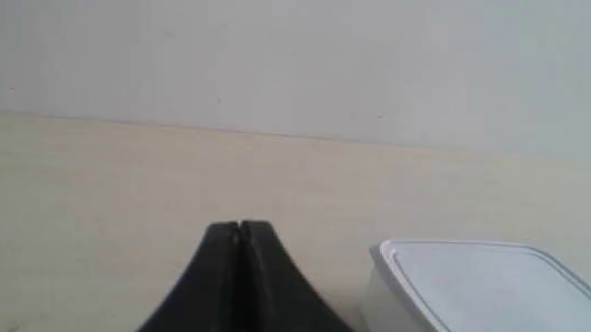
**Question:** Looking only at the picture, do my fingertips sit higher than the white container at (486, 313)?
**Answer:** Yes

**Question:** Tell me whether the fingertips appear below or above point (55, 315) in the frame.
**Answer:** Above

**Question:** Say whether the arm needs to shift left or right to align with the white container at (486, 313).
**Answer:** Right

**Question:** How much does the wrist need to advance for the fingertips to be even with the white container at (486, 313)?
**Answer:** Approx. 8.4 in

